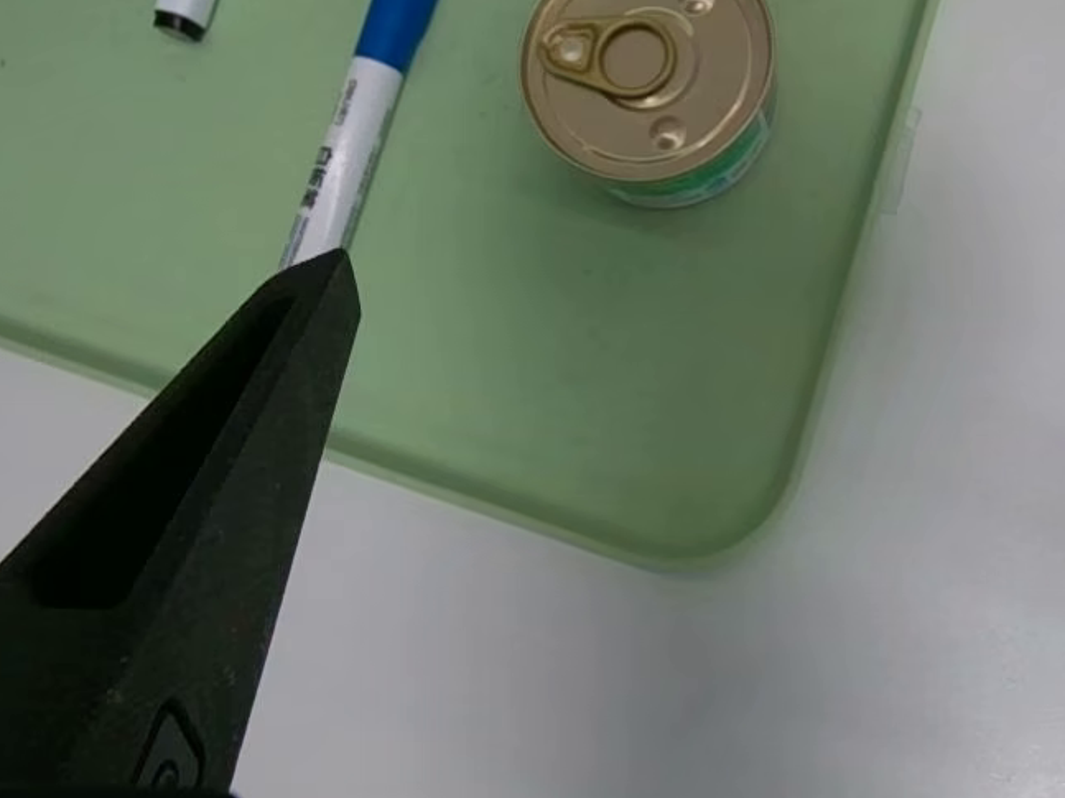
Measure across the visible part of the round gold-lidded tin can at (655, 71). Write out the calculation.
Actual size ≈ 6.5 cm
Edges: (520, 71), (772, 71)
Apparent size = 772 - 520 = 252 px
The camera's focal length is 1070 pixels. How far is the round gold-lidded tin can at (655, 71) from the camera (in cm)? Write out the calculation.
Depth = focal length * actual size / apparent size = 1070 * 6.5 / 252 = 27.6 cm
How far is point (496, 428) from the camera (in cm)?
30.3
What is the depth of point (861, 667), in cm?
27.7
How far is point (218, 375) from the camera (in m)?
0.098
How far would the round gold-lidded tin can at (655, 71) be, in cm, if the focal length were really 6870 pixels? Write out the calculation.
Depth = focal length * actual size / apparent size = 6870 * 6.5 / 252 = 177.2 cm
